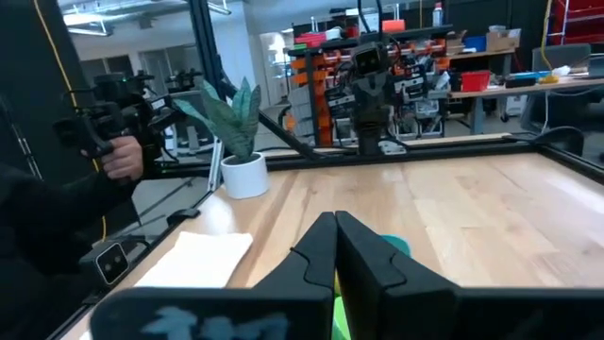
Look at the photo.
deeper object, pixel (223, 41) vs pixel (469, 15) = pixel (223, 41)
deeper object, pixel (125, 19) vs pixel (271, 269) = pixel (125, 19)
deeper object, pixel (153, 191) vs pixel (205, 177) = pixel (153, 191)
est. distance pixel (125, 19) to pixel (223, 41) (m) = 1.39
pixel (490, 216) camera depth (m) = 0.44
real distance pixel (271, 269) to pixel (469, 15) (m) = 3.91
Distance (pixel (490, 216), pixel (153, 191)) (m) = 3.18
